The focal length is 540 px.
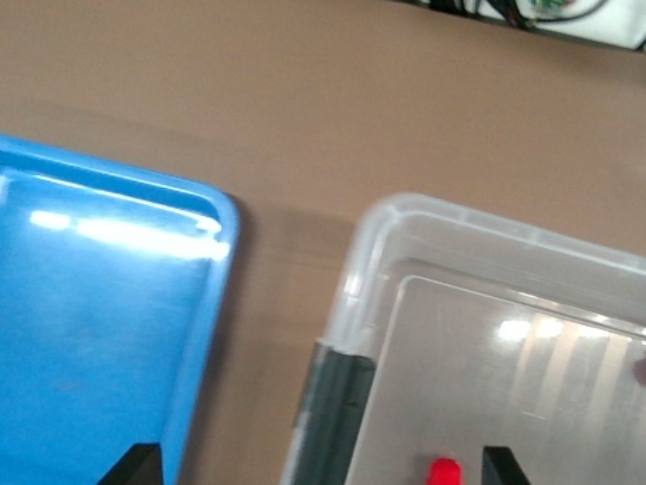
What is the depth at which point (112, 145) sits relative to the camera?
0.513 metres

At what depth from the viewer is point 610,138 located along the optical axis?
18.92 inches

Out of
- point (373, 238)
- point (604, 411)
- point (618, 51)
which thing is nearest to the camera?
point (373, 238)

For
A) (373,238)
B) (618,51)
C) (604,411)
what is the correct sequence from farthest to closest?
(618,51) > (604,411) > (373,238)

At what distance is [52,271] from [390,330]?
31.2 centimetres

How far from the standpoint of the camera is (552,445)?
0.458m

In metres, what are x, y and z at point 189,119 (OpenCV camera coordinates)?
(-0.121, -0.111, 0.510)

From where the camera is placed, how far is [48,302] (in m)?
0.505

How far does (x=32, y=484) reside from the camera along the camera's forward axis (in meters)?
0.494

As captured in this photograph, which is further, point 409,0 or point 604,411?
point 409,0

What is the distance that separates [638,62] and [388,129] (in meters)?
0.235

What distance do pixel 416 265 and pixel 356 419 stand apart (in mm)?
187

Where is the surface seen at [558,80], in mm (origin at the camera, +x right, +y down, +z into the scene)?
(214, -147, 488)

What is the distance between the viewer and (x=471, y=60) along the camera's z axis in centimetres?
49.6

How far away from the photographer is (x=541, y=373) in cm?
46.3

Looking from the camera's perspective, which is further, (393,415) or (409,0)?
(409,0)

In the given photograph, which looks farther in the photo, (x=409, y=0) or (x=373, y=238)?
(x=409, y=0)

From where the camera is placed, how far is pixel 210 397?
1.603 feet

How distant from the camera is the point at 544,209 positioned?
1.573 ft

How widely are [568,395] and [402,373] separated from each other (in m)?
0.148

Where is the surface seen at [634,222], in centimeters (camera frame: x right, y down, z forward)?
(28.1, -1.9, 47.3)

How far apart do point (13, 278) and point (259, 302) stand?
8.96 inches

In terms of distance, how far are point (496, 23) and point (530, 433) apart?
37.3 cm
